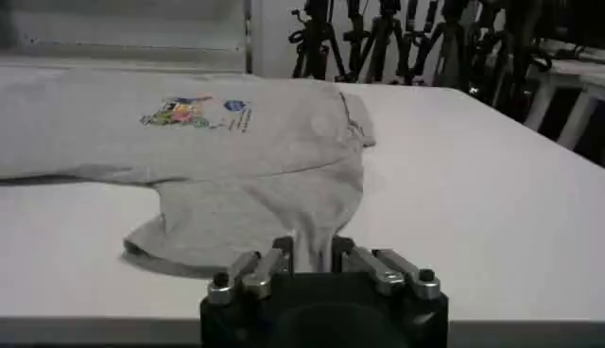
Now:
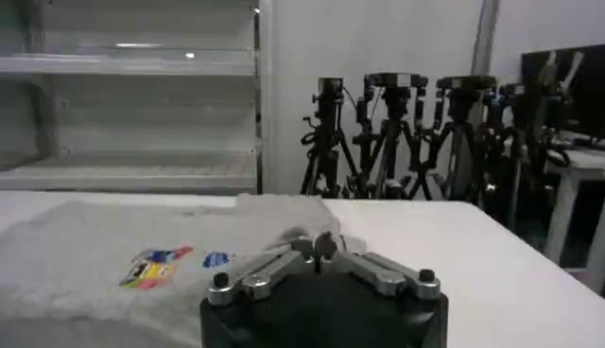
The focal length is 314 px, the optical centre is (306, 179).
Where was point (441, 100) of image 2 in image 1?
[436, 0]
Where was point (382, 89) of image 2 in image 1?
out of view
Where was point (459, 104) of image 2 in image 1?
[454, 3]
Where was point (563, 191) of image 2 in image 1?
[539, 99]
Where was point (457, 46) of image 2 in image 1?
out of view
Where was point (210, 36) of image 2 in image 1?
out of view
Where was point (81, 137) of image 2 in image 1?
[44, 25]
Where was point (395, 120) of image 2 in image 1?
[387, 19]
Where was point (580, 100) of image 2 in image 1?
[575, 4]
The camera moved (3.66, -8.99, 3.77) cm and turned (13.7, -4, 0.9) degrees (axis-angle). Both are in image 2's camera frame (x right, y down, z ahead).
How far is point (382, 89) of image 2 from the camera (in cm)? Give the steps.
Match in image 1: out of view, so can't triangulate
Depth by eye ≈ 121.2 cm
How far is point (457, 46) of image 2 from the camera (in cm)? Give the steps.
Match in image 1: out of view, so can't triangulate
Depth by eye ≈ 158.8 cm
